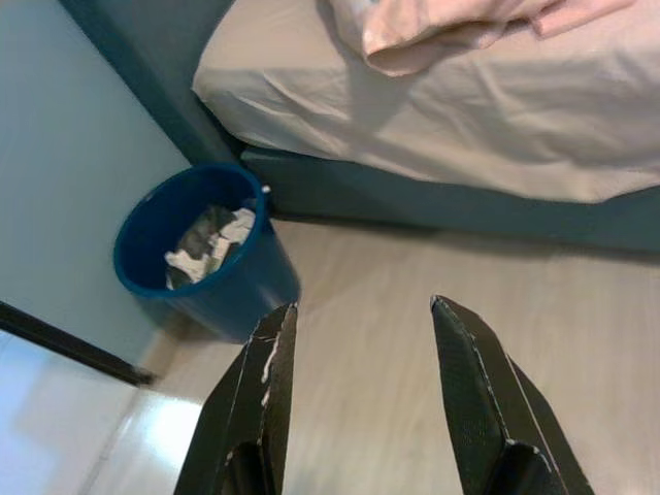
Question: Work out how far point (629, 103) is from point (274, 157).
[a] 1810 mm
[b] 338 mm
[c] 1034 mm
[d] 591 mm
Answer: [d] 591 mm

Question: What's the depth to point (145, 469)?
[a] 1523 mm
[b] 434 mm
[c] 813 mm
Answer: [c] 813 mm

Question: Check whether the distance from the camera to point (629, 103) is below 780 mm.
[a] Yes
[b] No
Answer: [a] Yes

